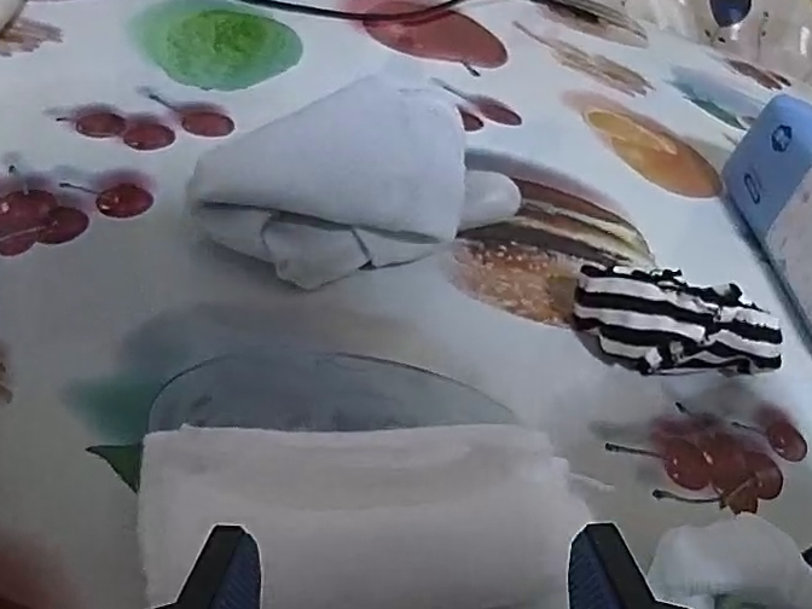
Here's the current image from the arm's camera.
Side to side, the width of the towel seen at [361, 180] is about 0.055 meters.
The distance between the lens and the towel seen at [361, 180] is 0.211 meters.
The physical length of the towel seen at [361, 180] comes to roughly 0.079 meters.
The straight-line distance between the small cloth seen at [650, 322] and the towel seen at [361, 180] is 0.097 meters.
The camera depth at the white rag seen at [737, 573] is 0.160 meters.
